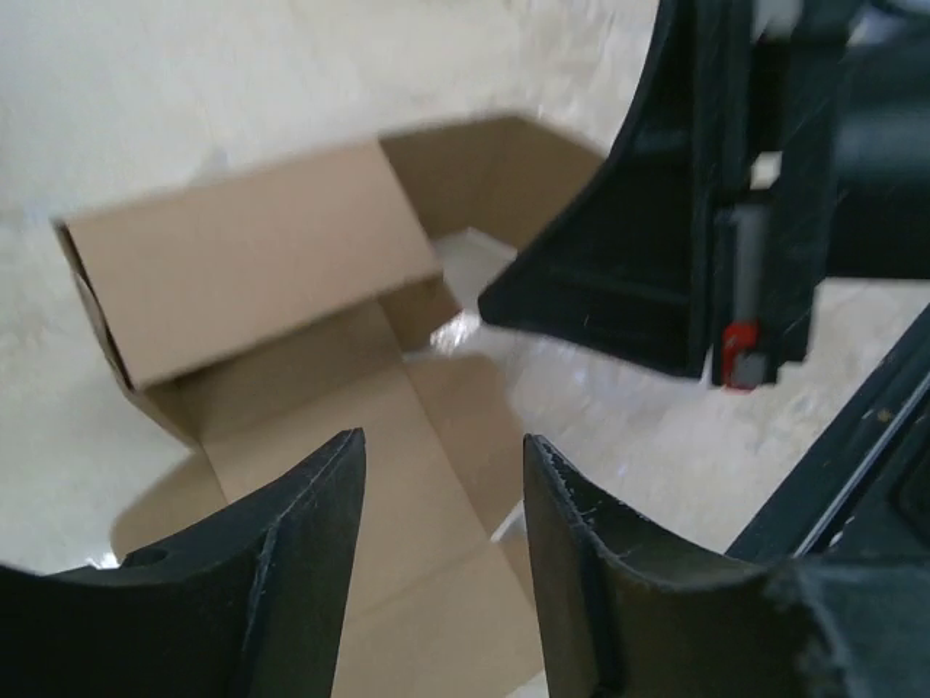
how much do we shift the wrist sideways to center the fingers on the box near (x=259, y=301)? 60mm left
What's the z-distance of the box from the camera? 179mm
